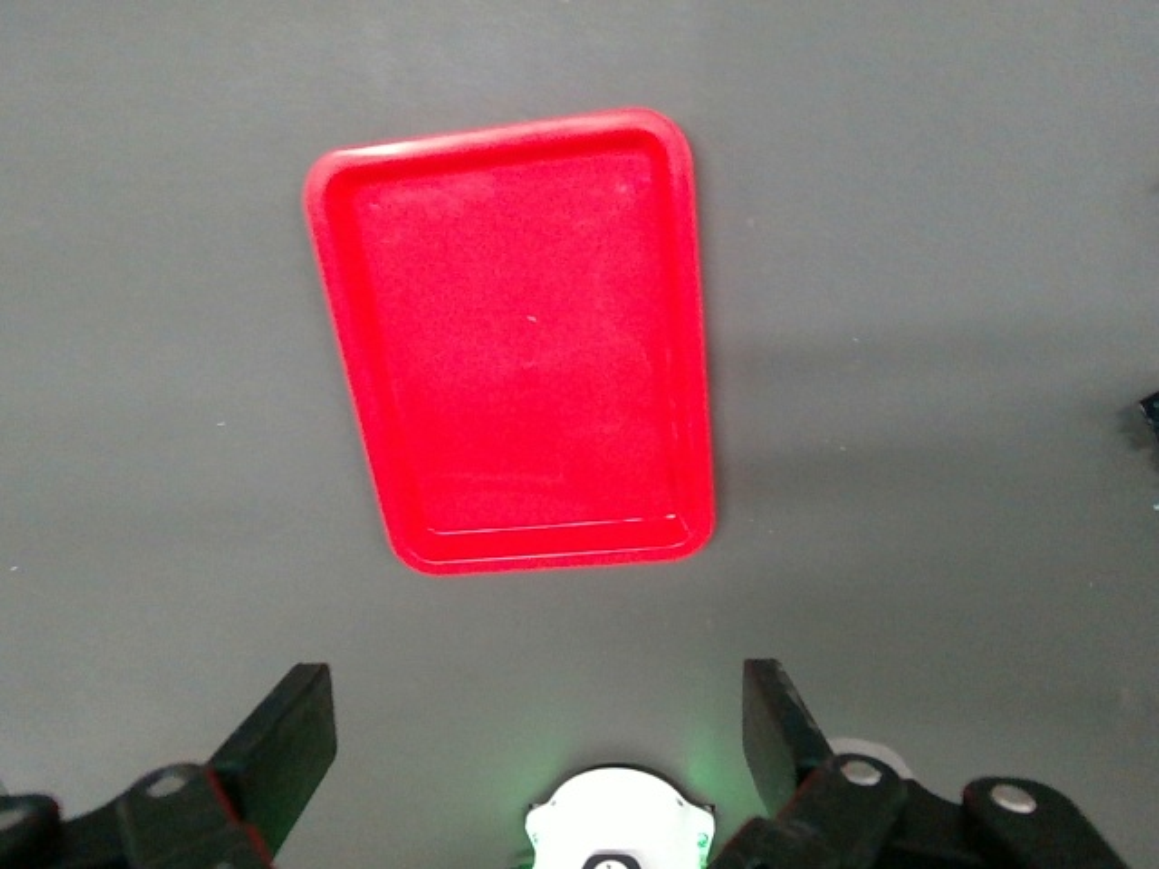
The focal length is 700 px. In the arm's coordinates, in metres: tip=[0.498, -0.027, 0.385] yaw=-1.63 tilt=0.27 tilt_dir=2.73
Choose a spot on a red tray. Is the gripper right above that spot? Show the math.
Red tray: at (515, 346)
Spot straight below the gripper: (618, 352)
Error right in the picture ≈ -0.077 m
Error up in the picture ≈ 0.005 m
Picture right, in the arm's axes = (cos(yaw), sin(yaw)) = (cos(-1.63), sin(-1.63)) = (-0.059, -0.998)
Picture up, in the arm's axes = (-sin(yaw), cos(yaw)) = (0.998, -0.059)
Move = error right × picture right + error up × picture up = -0.077 × (-0.059, -0.998) + 0.005 × (0.998, -0.059) = (0.010, 0.077) m
Target = tip + move = (0.498, -0.027) + (0.010, 0.077) = (0.508, 0.050) m
Distance to move = √(0.010² + 0.077²) = 0.078 m
Lined up (within 0.02 m)? 0.078 ≥ 0.02, so no
